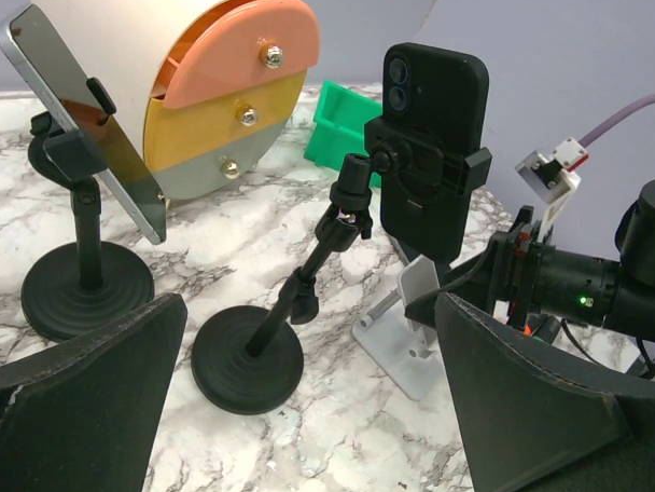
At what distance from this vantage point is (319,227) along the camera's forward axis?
0.288 m

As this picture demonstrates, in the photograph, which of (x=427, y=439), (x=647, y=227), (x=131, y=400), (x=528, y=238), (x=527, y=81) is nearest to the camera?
(x=131, y=400)

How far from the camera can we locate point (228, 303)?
45.9 centimetres

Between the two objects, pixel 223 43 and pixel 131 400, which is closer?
pixel 131 400

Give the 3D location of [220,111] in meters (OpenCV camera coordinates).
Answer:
(-0.106, -0.132, 0.416)

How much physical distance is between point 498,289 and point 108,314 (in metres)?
0.343

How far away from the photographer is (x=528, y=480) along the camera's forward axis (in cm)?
8.1

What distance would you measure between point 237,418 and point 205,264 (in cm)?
17.3

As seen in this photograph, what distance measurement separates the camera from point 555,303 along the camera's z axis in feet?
1.113

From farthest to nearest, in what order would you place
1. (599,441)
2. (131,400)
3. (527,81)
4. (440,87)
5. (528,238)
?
(527,81) > (528,238) > (440,87) > (131,400) > (599,441)

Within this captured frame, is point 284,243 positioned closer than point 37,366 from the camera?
No

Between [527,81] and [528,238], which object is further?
[527,81]

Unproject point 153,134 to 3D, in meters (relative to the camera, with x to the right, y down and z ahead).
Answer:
(-0.153, -0.098, 0.372)

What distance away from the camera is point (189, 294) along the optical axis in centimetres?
44.8

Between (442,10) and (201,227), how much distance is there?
0.671 metres

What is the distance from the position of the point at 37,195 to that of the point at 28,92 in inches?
7.20

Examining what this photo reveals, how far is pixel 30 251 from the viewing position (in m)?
0.412

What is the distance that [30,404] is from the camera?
0.073m

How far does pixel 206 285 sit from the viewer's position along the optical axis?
0.463 meters

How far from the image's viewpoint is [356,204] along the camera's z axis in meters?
0.267

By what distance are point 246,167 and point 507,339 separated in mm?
494

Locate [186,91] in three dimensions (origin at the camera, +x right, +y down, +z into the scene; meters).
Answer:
(-0.117, -0.128, 0.350)

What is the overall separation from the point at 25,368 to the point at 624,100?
807 millimetres
